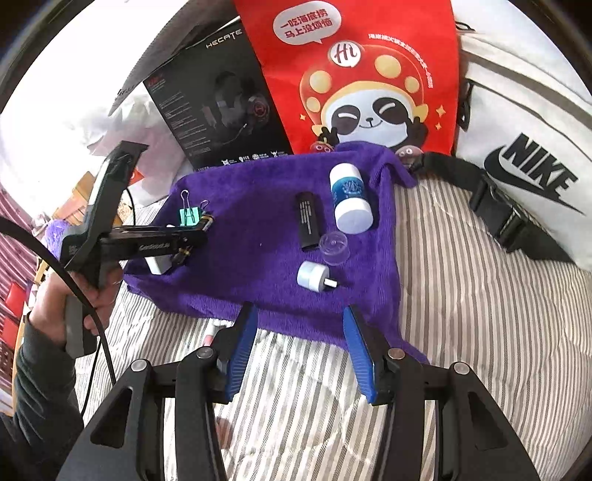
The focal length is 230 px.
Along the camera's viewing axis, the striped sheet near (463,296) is 15.9 cm out.
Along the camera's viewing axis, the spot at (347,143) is 25.2 cm out.
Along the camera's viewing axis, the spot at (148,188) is 36.6 cm out.
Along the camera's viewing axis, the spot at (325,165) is 26.2 cm out.
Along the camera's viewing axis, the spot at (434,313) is 16.0 cm out.
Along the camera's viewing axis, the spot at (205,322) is 21.5 cm out.
